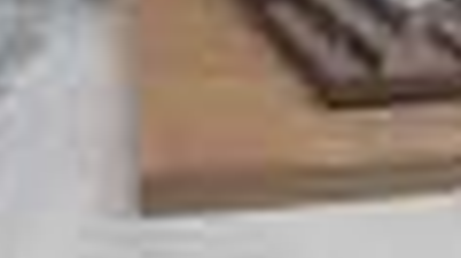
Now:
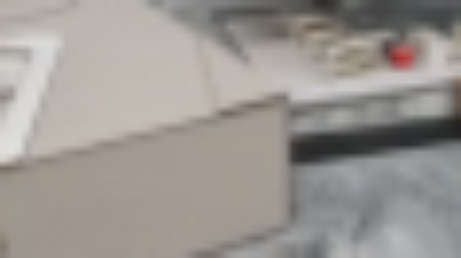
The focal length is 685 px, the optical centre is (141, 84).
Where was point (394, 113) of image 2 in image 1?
out of view
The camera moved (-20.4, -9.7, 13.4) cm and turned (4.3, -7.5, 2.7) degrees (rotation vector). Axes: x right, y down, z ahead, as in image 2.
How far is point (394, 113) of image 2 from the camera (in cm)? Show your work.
Same point in image 1: out of view, so can't triangulate
Estimated depth ≈ 51.9 cm
